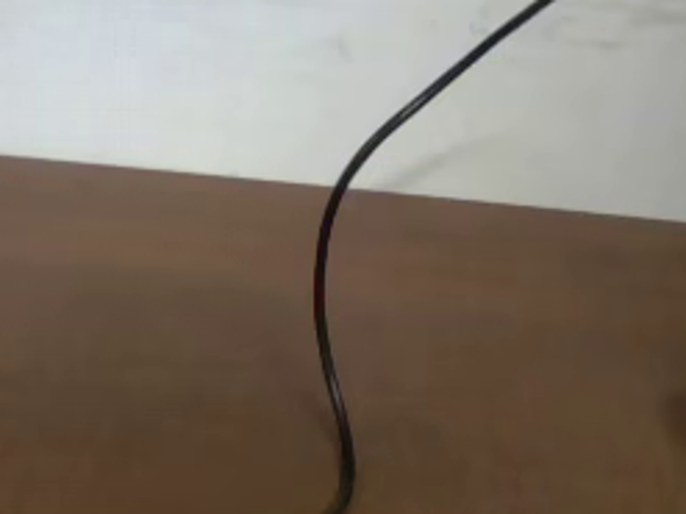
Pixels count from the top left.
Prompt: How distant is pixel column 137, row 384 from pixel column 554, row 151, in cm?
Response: roughly 32.9 centimeters

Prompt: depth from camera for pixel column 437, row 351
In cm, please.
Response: roughly 45.7 centimeters

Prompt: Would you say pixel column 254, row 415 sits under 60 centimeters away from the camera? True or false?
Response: true

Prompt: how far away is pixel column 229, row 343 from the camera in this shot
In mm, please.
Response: roughly 452 millimeters

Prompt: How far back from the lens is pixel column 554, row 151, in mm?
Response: roughly 606 millimeters

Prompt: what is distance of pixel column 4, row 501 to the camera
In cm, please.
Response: roughly 34.4 centimeters

